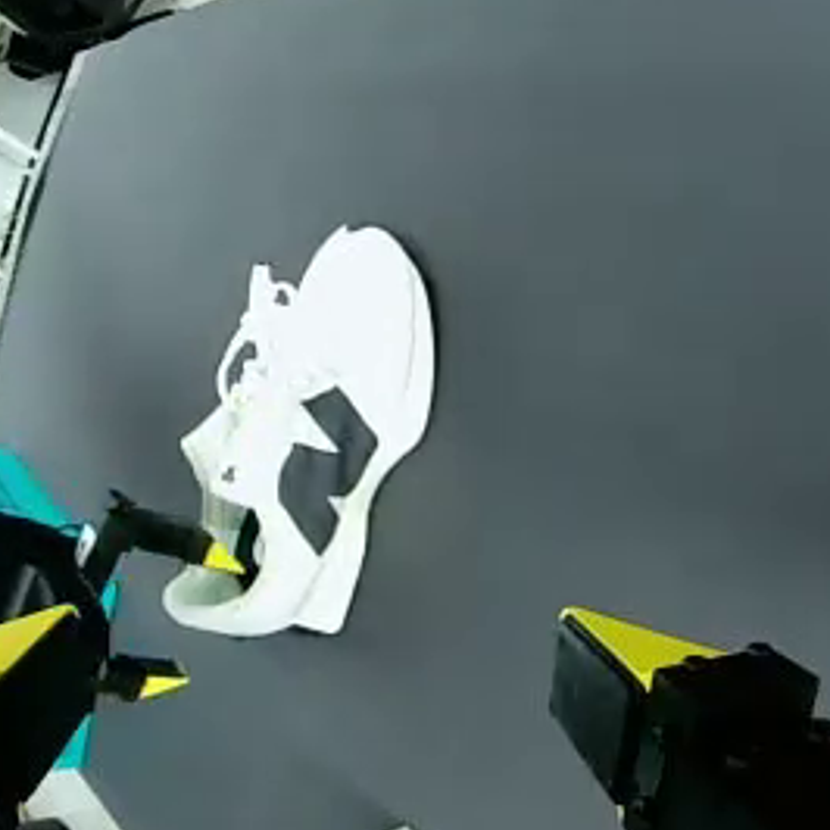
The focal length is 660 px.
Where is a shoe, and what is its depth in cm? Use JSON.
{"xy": [322, 410], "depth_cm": 49.4}
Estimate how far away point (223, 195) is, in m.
0.64
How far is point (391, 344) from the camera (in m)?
0.44
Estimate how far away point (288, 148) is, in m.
0.58
